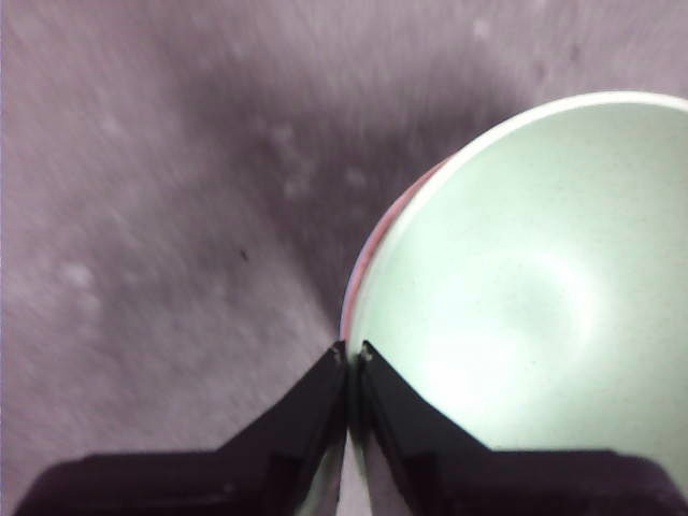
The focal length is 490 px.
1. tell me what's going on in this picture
a pale green, round dish is on the right side, with the dark gripper fingers meeting at its rim near the bottom. a thin sliver of something pinkish red peeks out from behind the dish's left edge. the background is a blurry, mottled grey-purple surface with some shadow on it.
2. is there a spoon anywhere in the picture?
no, no spoon in view
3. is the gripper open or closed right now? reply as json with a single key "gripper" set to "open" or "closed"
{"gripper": "closed"}
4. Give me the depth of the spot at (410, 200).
Looking through the camera, the spot at (410, 200) is about 5.0 inches away.
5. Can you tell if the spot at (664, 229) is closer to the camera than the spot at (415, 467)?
No.
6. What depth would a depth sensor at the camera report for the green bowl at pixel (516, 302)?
The green bowl at pixel (516, 302) sits 7.2 inches from the camera.
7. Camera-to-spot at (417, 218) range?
The spot at (417, 218) lies at roughly 6.0 inches from the camera.
